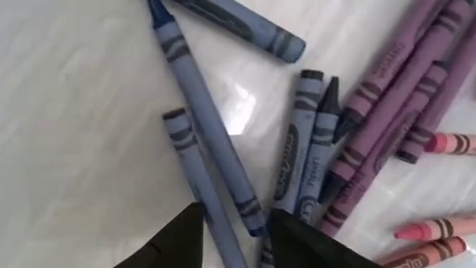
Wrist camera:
**If the image were mistakenly rotated 180 degrees, which side of centre would the reddish crayon located at column 417, row 20 land on, right or left?
[A] left [B] right**
[A] left

**A pointer held at the blue crayon located at column 176, row 51 should indicate the purple crayon located at column 441, row 35. Which way in the image does it aim horizontally, right or left?
[A] left [B] right**
[B] right

**If the gripper pushed the pink crayon located at column 467, row 224 sideways away from itself, which way would the pink crayon located at column 467, row 224 slide, left or right, from the camera's view?
[A] right [B] left**
[A] right

**If I put my fingers on the right side of the blue crayon located at column 176, row 51, from the camera's view, are they between the blue crayon located at column 176, row 51 and the purple crayon located at column 441, row 35?
[A] no [B] yes**
[B] yes

